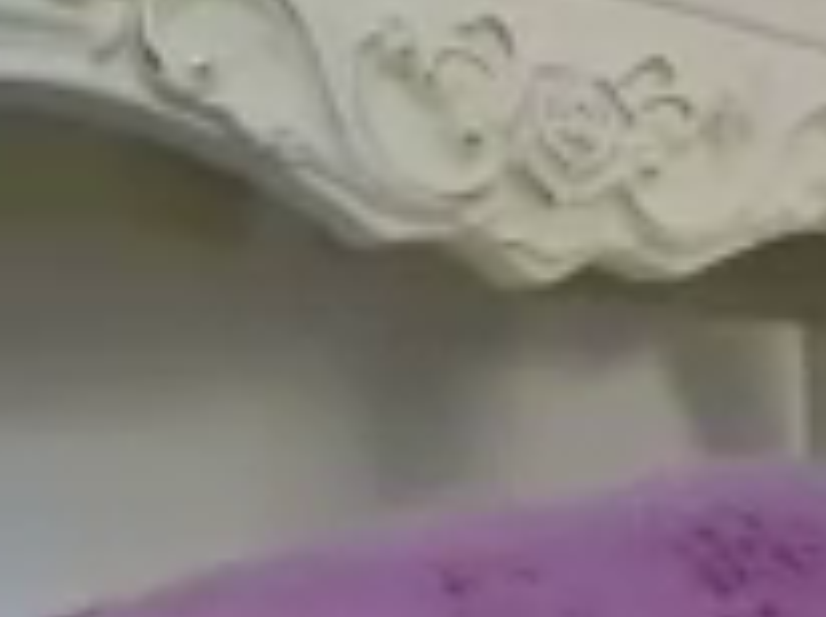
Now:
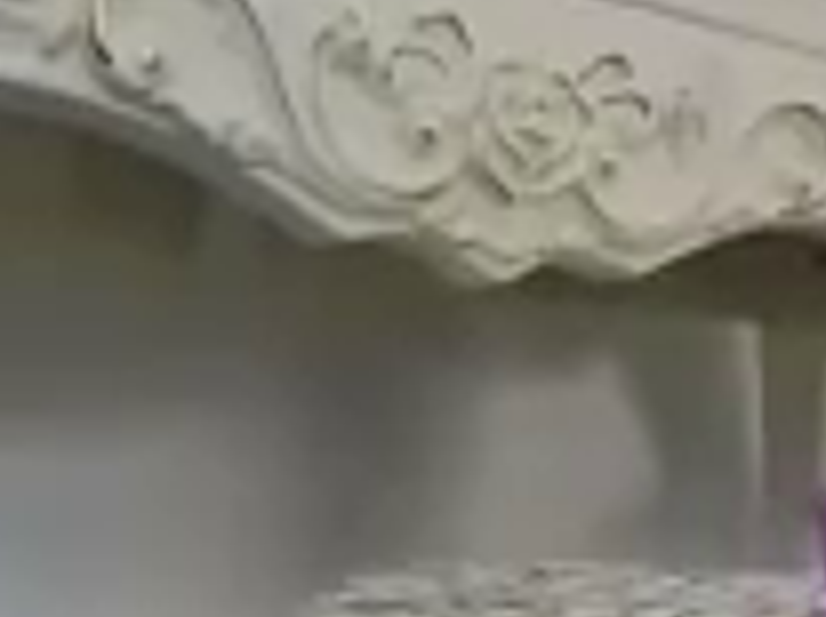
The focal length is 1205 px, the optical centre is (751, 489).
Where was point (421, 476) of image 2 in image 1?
[467, 474]
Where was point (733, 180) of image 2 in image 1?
[775, 182]
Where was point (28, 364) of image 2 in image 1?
[79, 361]
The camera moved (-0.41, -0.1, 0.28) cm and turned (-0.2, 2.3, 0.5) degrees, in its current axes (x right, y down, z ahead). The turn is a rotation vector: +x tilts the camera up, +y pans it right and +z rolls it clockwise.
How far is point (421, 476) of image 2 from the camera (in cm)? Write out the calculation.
In image 1: (467, 474)
Lens distortion: small
Corrected for the turn = (467, 474) rotated by (0.2, -2.3, -0.5) degrees = (415, 472)
Parallax in x = 415 − 421 = -6 px, too small to triangulate
Depth ≈ 80.5 cm
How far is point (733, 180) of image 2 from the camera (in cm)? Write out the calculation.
In image 1: (775, 182)
Lens distortion: small
Corrected for the turn = (775, 182) rotated by (0.2, -2.3, -0.5) degrees = (724, 178)
Parallax in x = 724 − 733 = -9 px, too small to triangulate
Depth ≈ 39.3 cm
